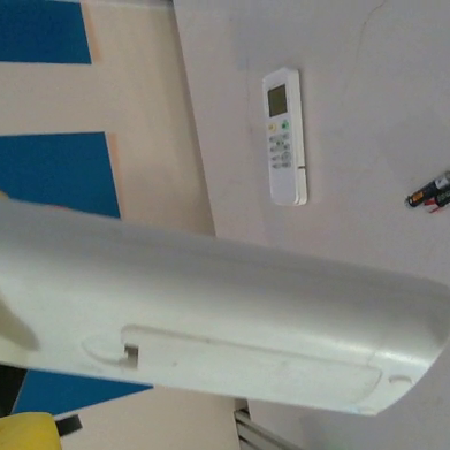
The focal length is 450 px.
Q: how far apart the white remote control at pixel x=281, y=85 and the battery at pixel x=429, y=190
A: 21.2cm
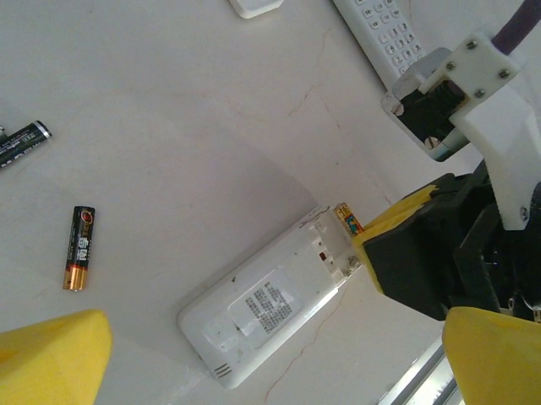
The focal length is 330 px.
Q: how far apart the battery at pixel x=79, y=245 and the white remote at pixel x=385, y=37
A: 26.3cm
